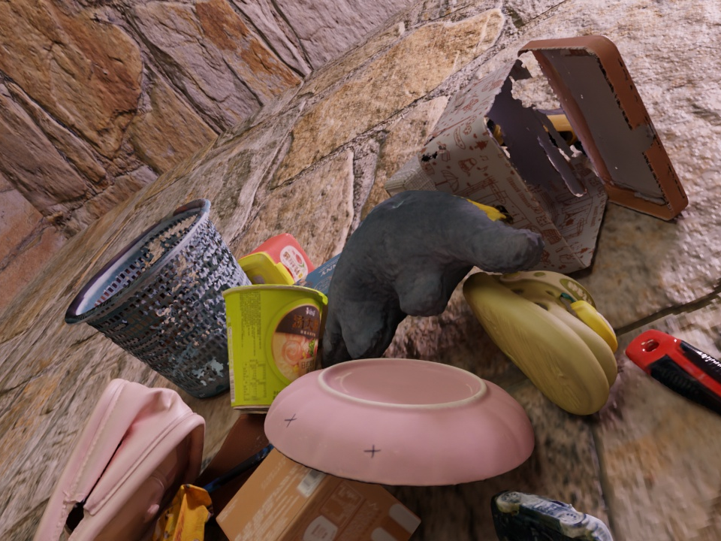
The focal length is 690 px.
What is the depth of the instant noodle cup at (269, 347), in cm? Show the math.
Edges: (265, 284), (265, 411)
Real span ≈ 13.4 cm
Span in pixels = 411 − 284 = 127 px
Distance = focal length × real span / span in pixels = 690 × 13.4 / 127 = 72.8 cm
